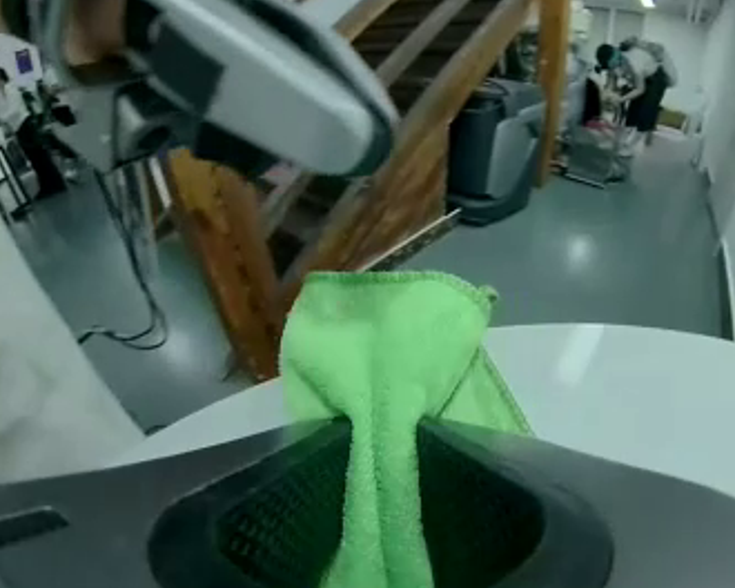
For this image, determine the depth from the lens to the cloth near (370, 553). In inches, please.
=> 4.1 in
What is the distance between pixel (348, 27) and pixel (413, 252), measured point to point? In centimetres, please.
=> 100.7 cm
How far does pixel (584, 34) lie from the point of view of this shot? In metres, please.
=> 1.640 m
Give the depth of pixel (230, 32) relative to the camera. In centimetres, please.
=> 7.8 cm
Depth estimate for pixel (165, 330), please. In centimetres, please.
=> 131.6 cm
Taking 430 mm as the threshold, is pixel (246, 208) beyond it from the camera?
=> yes
